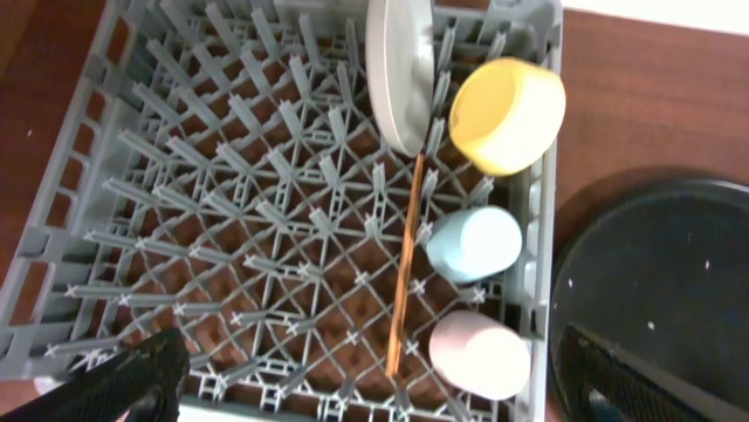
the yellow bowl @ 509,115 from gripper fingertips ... 303 mm
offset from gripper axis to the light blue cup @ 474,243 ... 86 mm to the right, 97 mm down
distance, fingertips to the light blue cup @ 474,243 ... 251 mm
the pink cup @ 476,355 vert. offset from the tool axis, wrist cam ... 173 mm down
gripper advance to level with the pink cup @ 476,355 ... 160 mm
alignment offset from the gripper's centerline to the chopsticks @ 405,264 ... 32 mm to the right, 158 mm down
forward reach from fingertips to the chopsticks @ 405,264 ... 273 mm
